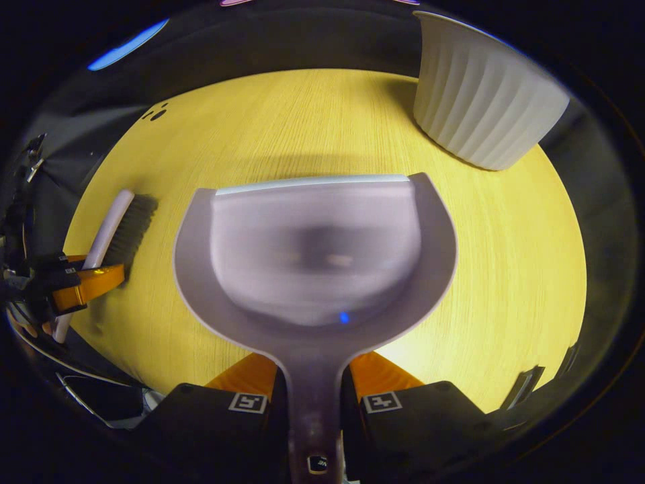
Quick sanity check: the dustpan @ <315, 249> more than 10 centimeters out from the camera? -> Yes.
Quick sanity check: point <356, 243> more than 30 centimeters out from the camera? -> No.
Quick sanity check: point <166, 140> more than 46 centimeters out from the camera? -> No.
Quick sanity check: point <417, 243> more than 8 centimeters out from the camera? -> Yes.
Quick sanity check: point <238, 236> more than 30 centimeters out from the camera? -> No.
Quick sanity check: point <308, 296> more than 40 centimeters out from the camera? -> No.
